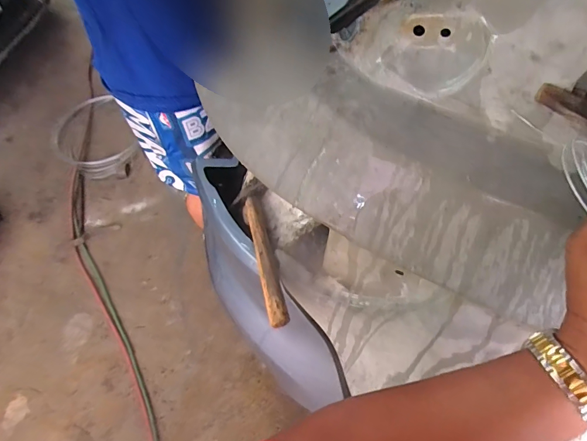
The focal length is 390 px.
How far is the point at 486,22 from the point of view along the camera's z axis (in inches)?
12.09

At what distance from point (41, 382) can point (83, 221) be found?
623mm

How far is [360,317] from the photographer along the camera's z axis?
500mm

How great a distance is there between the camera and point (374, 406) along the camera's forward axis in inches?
12.19

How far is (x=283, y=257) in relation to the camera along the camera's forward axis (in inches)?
21.61

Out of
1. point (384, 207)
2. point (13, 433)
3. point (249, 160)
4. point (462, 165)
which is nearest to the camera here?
point (462, 165)

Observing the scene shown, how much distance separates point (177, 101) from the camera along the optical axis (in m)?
0.913

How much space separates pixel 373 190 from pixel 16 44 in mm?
1785

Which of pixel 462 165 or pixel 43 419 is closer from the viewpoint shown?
pixel 462 165

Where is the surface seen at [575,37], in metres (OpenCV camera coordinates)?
(0.202, -0.131, 0.280)

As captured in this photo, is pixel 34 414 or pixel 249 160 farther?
pixel 34 414

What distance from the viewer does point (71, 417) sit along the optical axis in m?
1.318

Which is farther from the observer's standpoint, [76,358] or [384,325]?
[76,358]

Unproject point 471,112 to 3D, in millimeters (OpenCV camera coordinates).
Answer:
(155, -93, 339)

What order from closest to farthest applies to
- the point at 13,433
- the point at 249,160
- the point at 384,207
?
1. the point at 384,207
2. the point at 249,160
3. the point at 13,433

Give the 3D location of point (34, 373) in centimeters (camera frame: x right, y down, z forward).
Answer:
(-88.6, 52.4, 135.5)

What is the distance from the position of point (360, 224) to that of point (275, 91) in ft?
0.527

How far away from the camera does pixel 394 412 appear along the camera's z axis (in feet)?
0.993

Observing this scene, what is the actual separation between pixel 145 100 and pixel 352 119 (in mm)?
645

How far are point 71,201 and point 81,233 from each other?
139mm

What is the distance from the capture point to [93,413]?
1.326 m

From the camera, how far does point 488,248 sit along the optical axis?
0.349 m

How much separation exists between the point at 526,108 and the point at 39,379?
159.6cm
